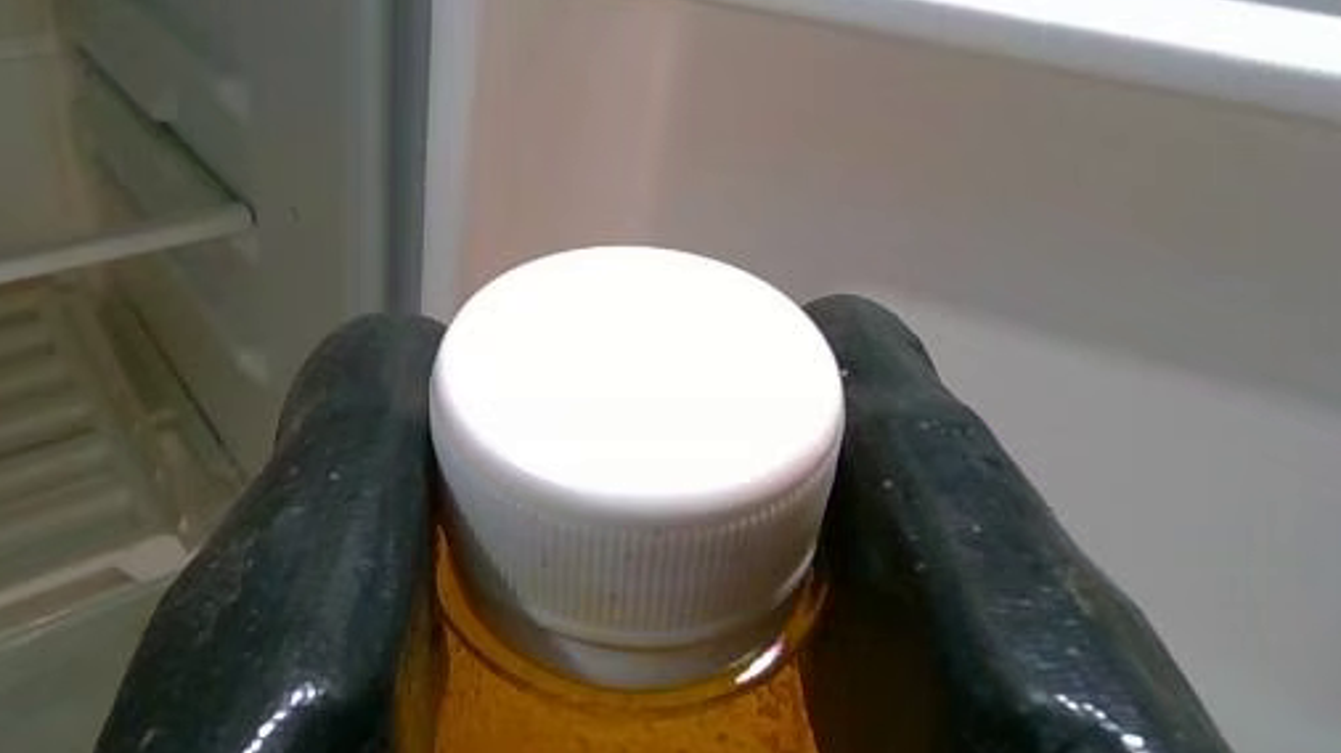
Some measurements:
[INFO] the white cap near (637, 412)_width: 1 inch.
